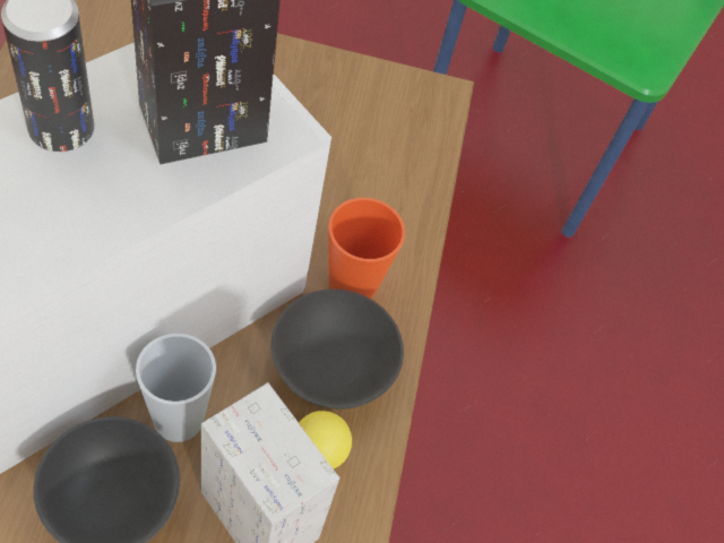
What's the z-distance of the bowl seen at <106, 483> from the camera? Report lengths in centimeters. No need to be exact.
91 cm
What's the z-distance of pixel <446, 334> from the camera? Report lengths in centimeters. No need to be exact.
194 cm
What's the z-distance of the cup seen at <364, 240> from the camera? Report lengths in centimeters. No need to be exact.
105 cm
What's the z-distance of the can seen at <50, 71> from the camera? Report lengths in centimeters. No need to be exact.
71 cm
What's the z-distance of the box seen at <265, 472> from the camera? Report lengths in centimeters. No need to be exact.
77 cm
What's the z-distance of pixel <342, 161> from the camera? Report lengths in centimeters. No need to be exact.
116 cm
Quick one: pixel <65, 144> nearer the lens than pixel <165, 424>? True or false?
True
